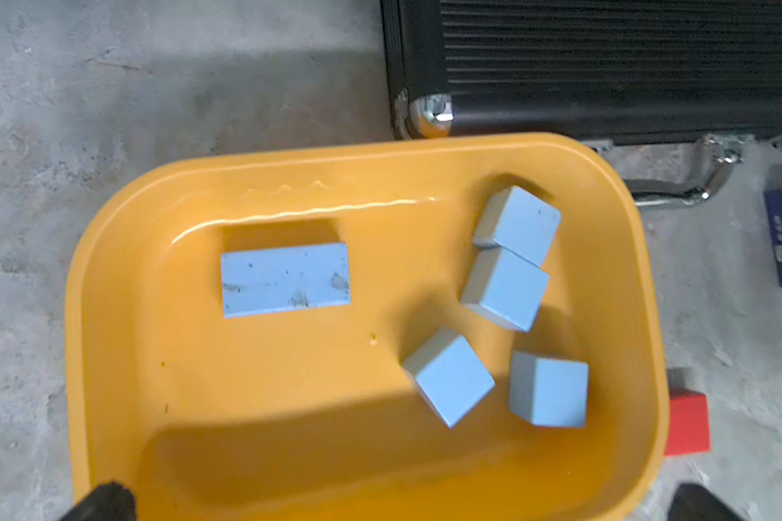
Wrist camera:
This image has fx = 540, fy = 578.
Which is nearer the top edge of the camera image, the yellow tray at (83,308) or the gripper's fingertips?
the yellow tray at (83,308)
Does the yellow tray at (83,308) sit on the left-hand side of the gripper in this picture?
yes
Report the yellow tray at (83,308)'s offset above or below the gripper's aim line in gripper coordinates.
3.6 cm down
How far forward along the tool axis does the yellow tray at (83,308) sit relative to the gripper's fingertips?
9.7 cm
